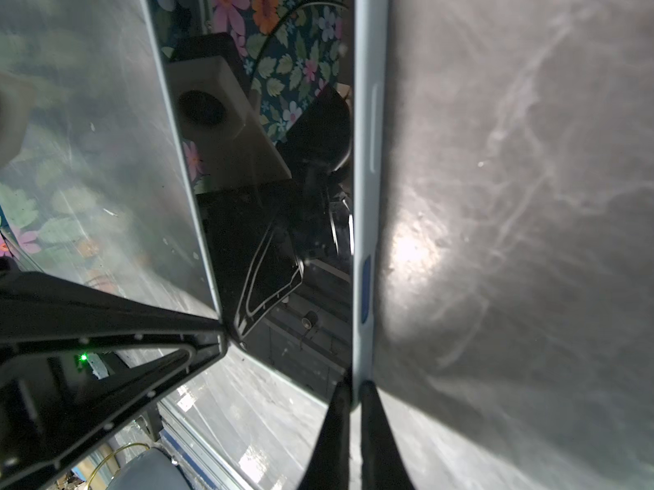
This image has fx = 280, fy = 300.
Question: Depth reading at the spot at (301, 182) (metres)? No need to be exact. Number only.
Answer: 0.08

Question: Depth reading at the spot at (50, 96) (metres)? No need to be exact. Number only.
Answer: 0.18

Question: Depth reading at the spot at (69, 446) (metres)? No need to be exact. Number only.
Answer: 0.11

